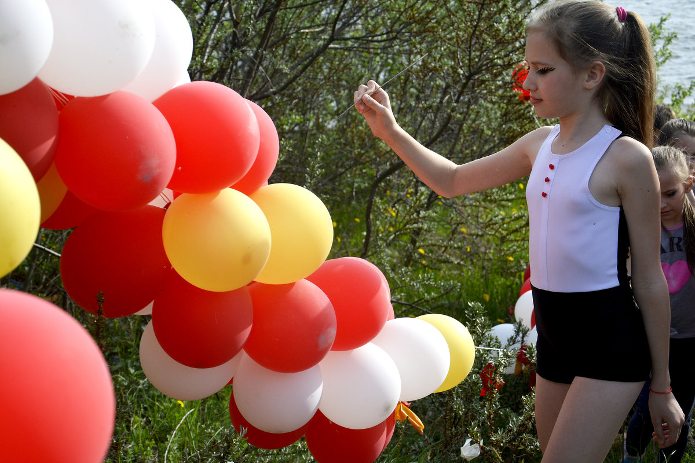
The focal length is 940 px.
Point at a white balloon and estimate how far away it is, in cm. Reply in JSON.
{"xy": [181, 373], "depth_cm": 205.0}
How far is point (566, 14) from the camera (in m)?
2.216
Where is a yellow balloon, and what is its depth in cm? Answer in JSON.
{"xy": [216, 239], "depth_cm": 181.8}
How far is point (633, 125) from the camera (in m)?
2.239
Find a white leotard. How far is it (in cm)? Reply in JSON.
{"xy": [573, 221], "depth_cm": 218.1}
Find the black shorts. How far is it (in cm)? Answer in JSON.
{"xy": [590, 335], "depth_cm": 218.8}
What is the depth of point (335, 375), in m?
2.132
